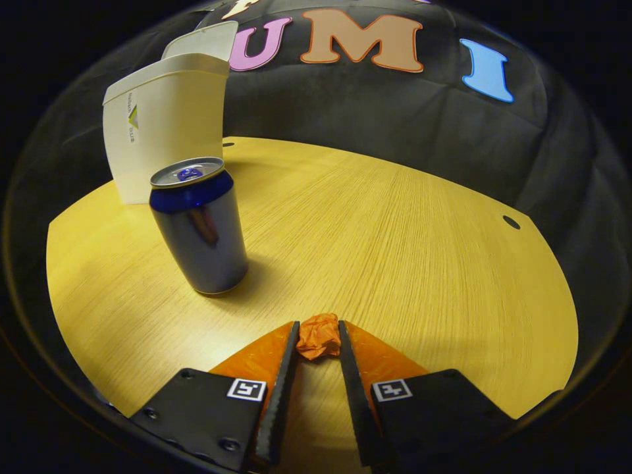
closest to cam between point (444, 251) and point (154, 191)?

point (154, 191)

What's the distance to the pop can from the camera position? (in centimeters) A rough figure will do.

12

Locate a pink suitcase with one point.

pink suitcase not found

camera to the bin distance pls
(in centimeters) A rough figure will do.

21

